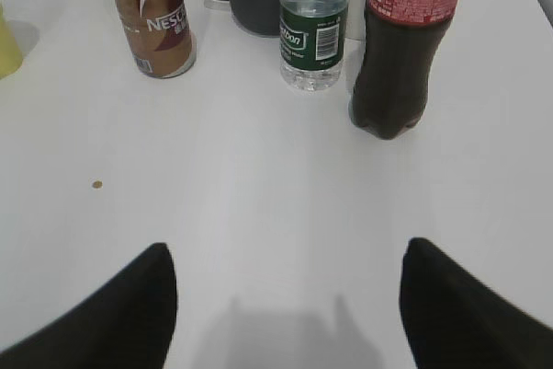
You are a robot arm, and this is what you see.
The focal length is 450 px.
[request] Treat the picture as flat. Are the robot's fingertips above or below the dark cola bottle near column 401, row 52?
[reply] below
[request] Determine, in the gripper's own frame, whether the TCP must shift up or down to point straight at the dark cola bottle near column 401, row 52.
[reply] up
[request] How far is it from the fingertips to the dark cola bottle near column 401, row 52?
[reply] 22.3cm
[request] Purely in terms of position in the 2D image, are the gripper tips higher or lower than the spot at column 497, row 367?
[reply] higher
